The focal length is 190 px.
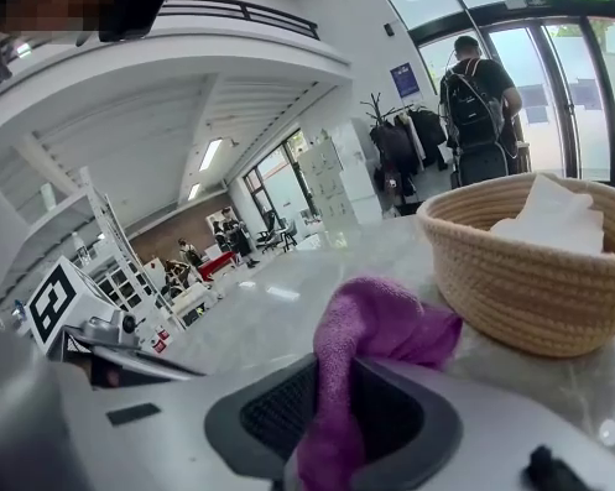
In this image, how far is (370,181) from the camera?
258.7 centimetres

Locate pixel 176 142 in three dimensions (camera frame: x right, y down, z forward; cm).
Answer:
(-230.8, -179.7, 281.0)

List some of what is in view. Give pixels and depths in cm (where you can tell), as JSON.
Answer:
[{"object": "woven basket", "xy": [541, 275]}, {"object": "purple cloth", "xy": [361, 330], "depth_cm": 8.9}]

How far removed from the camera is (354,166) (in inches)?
105.22

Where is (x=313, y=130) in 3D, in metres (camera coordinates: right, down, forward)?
(0.071, -2.258, 3.413)

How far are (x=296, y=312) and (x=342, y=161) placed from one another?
3.040 metres

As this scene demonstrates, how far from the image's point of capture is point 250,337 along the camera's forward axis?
0.879ft

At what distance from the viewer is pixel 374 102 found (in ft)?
6.459

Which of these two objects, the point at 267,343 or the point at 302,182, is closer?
the point at 267,343

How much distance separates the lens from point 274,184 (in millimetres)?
5269

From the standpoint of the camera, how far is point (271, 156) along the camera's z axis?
488.5cm

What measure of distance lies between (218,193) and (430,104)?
6.009 m

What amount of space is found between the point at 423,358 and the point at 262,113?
14.131ft

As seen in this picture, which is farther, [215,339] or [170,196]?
[170,196]

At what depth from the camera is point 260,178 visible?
5508 millimetres

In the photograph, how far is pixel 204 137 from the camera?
3.120 m

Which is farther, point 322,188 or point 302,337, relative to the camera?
point 322,188

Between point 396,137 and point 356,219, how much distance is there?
60.35 inches
